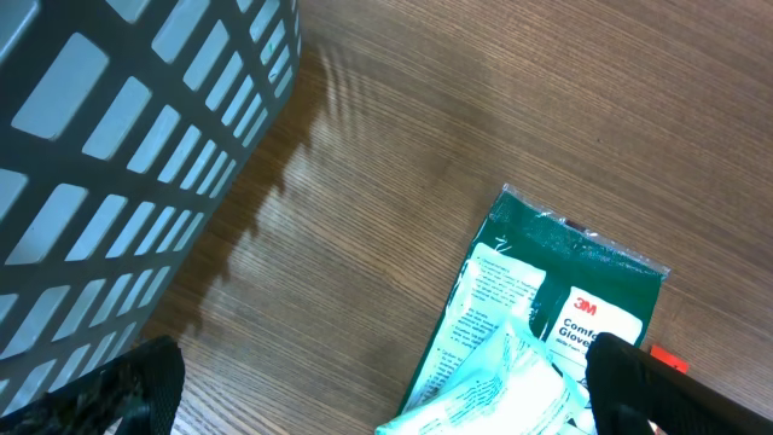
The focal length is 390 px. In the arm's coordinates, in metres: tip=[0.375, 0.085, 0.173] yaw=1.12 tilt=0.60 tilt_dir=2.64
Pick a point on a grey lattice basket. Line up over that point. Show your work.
Grey lattice basket: pixel (146, 82)
Where the gripper would land: (376, 302)
Gap right in the image ≈ -0.074 m
Gap up in the image ≈ 0.077 m
Image right, in the arm's axes = (cos(yaw), sin(yaw)) = (cos(1.12), sin(1.12)) = (0.436, 0.900)
Image up, in the arm's axes = (-sin(yaw), cos(yaw)) = (-0.900, 0.436)
Move = gap right · image right + gap up · image up = -0.074 · (0.436, 0.900) + 0.077 · (-0.900, 0.436) = (-0.102, -0.033) m
New position = tip + move = (0.375, 0.085) + (-0.102, -0.033) = (0.273, 0.052) m
Distance to move = √((-0.102)² + (-0.033)²) = 0.107 m
Already lined up (within 0.02 m)? 0.107 ≥ 0.02, so no
